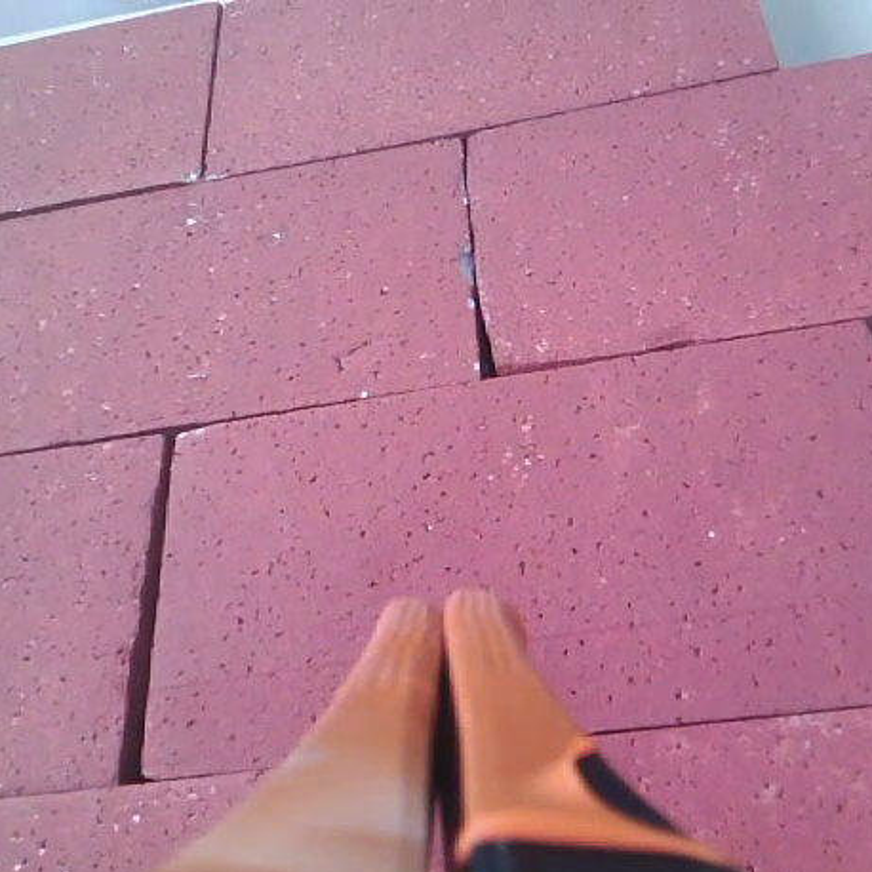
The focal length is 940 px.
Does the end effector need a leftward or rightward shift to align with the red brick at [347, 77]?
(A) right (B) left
(B) left
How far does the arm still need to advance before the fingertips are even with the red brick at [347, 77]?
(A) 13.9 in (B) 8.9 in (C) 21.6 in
(A) 13.9 in
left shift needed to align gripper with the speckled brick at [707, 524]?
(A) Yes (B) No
(B) No
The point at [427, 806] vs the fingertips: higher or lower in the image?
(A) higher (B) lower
(B) lower
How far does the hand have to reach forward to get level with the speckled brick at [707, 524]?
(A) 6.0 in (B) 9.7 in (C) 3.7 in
(A) 6.0 in
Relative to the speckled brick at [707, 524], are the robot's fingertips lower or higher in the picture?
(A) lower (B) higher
(A) lower
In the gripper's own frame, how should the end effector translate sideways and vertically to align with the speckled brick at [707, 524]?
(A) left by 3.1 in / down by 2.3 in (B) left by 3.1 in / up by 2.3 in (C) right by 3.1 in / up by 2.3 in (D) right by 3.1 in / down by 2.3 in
(D) right by 3.1 in / down by 2.3 in
